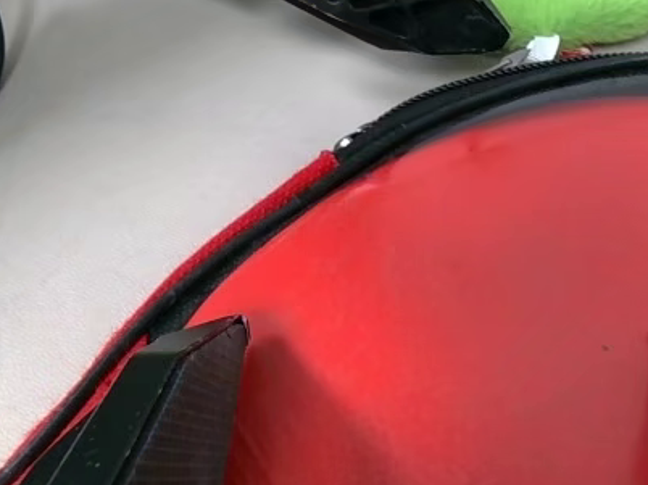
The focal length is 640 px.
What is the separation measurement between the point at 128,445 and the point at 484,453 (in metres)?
0.05

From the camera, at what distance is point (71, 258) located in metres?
0.15

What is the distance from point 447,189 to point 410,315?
0.03 metres

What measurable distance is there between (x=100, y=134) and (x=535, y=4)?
0.11m

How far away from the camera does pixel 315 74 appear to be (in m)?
0.17

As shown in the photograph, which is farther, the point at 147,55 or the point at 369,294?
the point at 147,55

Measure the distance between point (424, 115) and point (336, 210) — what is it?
2.9 cm

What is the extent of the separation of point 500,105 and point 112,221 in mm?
92

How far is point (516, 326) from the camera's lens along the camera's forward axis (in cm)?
10.4

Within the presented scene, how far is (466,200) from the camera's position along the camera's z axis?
0.12 m

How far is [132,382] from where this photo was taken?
0.246 ft

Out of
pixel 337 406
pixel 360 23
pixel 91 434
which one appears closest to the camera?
pixel 91 434

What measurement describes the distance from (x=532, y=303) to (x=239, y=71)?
10.6 cm

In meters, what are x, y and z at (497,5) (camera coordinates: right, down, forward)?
(0.042, -0.057, 0.152)

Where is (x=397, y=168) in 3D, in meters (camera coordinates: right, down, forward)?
(0.014, -0.014, 0.124)

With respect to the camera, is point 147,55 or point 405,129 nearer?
point 405,129

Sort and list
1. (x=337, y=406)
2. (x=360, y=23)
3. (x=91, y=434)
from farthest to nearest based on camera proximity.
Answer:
(x=360, y=23) > (x=337, y=406) > (x=91, y=434)

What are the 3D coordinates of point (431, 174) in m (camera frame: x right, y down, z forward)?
(0.021, -0.013, 0.123)

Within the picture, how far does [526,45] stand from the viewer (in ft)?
0.51

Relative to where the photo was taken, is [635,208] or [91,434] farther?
[635,208]

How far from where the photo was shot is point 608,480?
0.09m

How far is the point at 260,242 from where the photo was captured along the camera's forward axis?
0.413 feet

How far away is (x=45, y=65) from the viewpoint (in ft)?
0.62
